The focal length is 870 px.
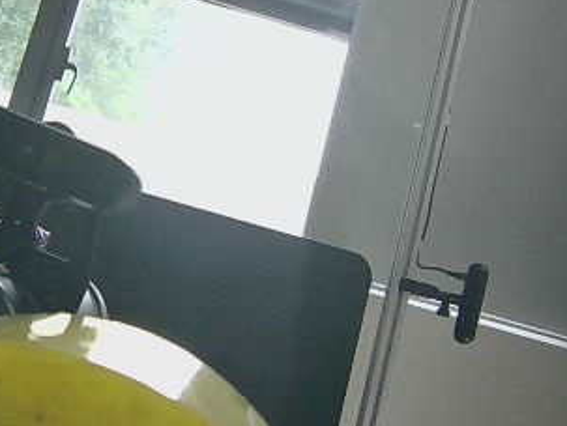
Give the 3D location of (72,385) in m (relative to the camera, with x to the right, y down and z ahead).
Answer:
(-0.027, 0.022, 0.112)

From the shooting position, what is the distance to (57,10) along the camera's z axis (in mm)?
2751

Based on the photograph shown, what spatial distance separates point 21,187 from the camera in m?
0.40

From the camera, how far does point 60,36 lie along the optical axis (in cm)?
275.5

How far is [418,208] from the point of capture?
1456 millimetres

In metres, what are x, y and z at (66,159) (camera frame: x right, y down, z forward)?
(-0.096, -0.023, 0.378)

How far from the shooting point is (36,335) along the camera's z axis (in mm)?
119

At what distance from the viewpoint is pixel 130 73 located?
279.5cm

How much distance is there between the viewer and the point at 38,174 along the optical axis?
0.38 metres

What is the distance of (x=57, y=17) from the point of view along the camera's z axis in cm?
275.1

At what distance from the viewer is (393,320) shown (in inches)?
55.63

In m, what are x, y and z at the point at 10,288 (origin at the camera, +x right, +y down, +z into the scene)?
(-0.112, 0.031, 0.353)
